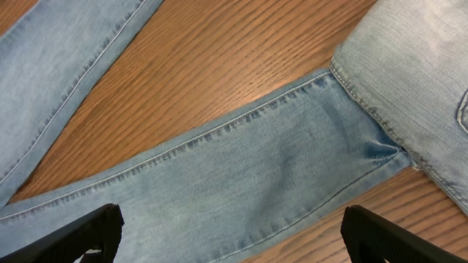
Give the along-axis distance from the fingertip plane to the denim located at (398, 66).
14.8 cm from the fingertips.
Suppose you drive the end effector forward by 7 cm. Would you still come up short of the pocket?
Yes.
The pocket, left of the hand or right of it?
Should be right.
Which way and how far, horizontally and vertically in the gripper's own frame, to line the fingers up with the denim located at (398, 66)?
Move the gripper 15.1 cm right and 3.5 cm up.
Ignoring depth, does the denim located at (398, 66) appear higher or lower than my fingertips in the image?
In the image, the denim located at (398, 66) appears higher than the fingertips.
